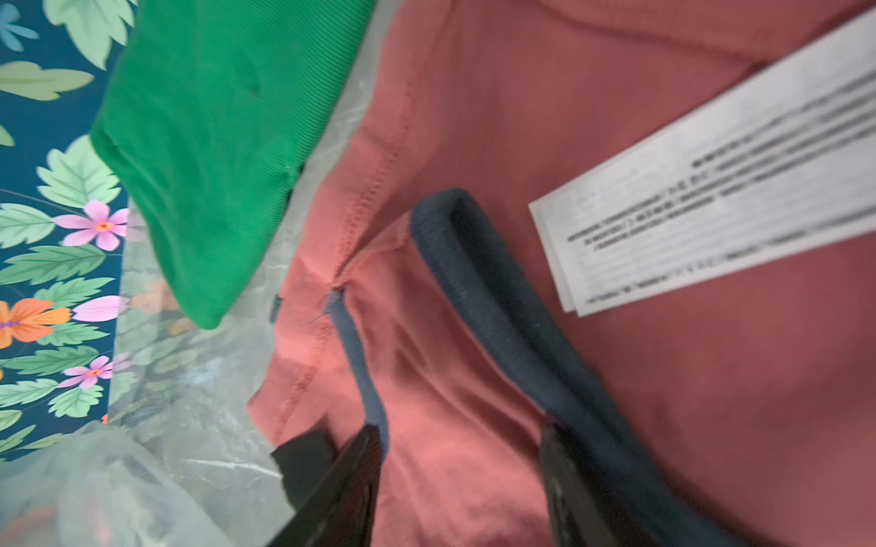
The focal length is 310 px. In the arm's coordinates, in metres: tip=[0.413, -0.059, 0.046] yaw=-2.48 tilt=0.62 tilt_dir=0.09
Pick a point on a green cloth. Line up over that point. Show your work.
Green cloth: at (229, 78)
Going straight down, the gripper lands at: (477, 410)
Error right in the picture ~ -0.145 m
Error up in the picture ~ 0.132 m
Picture right, in the arm's axes = (cos(yaw), sin(yaw)) = (cos(-2.48), sin(-2.48)) = (-0.789, -0.614)
Picture up, in the arm's axes = (-sin(yaw), cos(yaw)) = (0.614, -0.789)
Move = error right * picture right + error up * picture up = -0.145 * (-0.789, -0.614) + 0.132 * (0.614, -0.789) = (0.195, -0.015) m
Target = tip + move = (0.413, -0.059) + (0.195, -0.015) = (0.608, -0.074) m
Length of the move = sqrt(0.195**2 + (-0.015)**2) = 0.196 m
Already lined up (within 0.02 m)? 0.196 >= 0.02, so no
